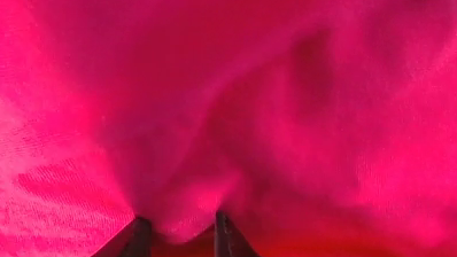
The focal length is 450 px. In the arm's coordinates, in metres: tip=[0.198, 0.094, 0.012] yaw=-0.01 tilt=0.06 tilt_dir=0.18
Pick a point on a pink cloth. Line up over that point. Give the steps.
Pink cloth: at (52, 69)
Going straight down, the gripper lands at: (181, 226)
Error right in the image ≈ -0.029 m
Error up in the image ≈ 0.059 m
Image right, in the arm's axes = (cos(yaw), sin(yaw)) = (cos(-0.01), sin(-0.01)) = (1.000, -0.010)
Image up, in the arm's axes = (-sin(yaw), cos(yaw)) = (0.010, 1.000)
Move = error right × image right + error up × image up = -0.029 × (1.000, -0.010) + 0.059 × (0.010, 1.000) = (-0.028, 0.059) m
Target = tip + move = (0.198, 0.094) + (-0.028, 0.059) = (0.170, 0.153) m
Distance to move = √((-0.028)² + 0.059²) = 0.065 m
Lined up already (within 0.02 m)? 0.065 ≥ 0.02, so no
